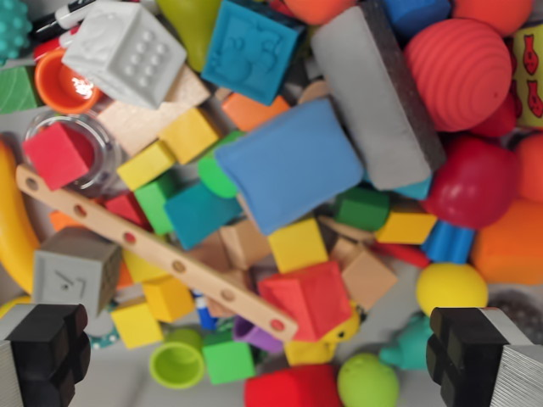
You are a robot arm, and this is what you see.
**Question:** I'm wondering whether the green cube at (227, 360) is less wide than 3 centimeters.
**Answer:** Nope.

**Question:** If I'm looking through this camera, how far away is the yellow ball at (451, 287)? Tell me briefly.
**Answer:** The camera is 38.7 centimeters from the yellow ball at (451, 287).

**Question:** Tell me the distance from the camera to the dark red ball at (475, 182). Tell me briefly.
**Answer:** 34.0 centimeters from the camera.

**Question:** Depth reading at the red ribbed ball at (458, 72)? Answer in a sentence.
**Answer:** The camera is 29.5 centimeters from the red ribbed ball at (458, 72).

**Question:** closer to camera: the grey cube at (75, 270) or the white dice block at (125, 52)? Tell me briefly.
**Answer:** The white dice block is closer.

